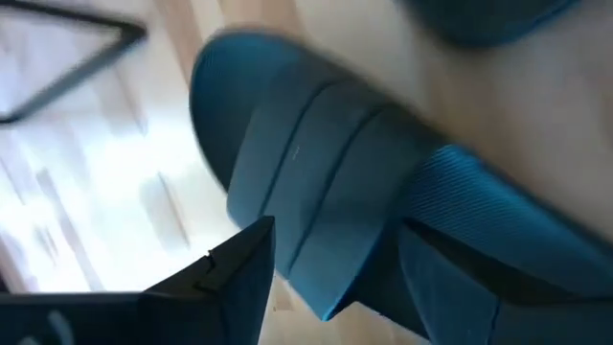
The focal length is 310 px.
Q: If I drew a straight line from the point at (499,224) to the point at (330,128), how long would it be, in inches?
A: Straight line: 3.5 inches.
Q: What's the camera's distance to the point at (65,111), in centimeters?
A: It's roughly 24.4 centimeters from the lens.
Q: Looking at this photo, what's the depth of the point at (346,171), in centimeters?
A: About 11.8 centimeters.
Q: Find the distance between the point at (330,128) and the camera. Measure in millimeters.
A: Close to 120 millimeters.
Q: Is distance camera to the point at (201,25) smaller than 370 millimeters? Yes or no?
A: yes
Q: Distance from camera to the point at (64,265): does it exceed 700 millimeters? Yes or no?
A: no
